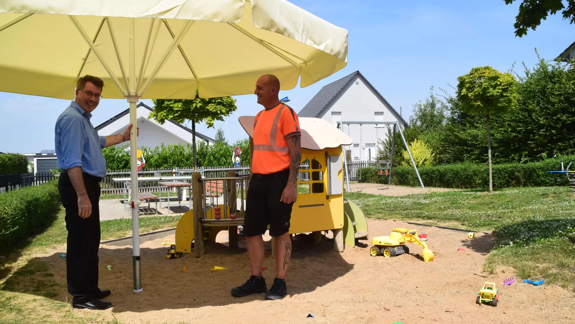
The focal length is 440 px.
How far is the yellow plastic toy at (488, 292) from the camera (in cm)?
352.3
